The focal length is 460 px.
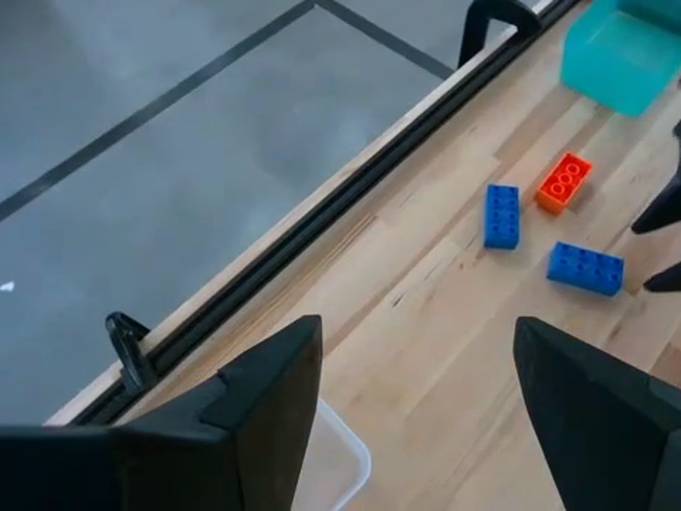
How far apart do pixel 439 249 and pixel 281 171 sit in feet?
4.252

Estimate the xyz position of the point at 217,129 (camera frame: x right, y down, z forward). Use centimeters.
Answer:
(-46.1, -47.8, 180.4)

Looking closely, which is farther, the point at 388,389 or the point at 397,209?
the point at 397,209

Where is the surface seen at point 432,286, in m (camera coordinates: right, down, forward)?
(0.089, 0.029, 0.436)

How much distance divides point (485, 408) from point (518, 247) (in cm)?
16.1

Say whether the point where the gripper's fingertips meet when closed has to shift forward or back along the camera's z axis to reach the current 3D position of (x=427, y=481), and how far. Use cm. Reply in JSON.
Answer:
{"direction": "forward", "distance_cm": 25.0}

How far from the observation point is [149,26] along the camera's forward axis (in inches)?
84.27

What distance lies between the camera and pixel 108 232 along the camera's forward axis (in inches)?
64.65

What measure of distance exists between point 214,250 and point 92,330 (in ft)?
1.416

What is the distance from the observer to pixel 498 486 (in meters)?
0.349

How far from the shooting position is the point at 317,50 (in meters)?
1.947

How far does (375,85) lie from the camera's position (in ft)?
5.951

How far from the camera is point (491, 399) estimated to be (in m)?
0.381

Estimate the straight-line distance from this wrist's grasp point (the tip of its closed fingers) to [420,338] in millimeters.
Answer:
315

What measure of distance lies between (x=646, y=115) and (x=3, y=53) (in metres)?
2.547

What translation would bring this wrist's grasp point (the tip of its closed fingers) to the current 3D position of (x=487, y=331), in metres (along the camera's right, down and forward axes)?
(0.114, 0.049, 0.300)

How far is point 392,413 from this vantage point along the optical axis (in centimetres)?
38.6

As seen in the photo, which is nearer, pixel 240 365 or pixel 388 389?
pixel 240 365

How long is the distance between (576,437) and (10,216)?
2.037m

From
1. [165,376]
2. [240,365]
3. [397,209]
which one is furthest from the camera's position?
[397,209]

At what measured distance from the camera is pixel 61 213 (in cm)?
170.3

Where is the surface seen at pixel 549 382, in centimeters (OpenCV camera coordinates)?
(4.1, 2.5, 8.5)

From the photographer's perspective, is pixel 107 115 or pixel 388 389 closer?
pixel 388 389

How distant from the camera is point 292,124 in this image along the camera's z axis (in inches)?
69.90

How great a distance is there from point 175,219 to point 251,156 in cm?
35.0

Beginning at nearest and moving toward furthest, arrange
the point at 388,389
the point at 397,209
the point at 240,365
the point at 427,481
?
the point at 240,365
the point at 427,481
the point at 388,389
the point at 397,209

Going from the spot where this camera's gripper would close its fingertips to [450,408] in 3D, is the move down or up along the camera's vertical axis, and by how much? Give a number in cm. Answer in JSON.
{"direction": "down", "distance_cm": 10.9}
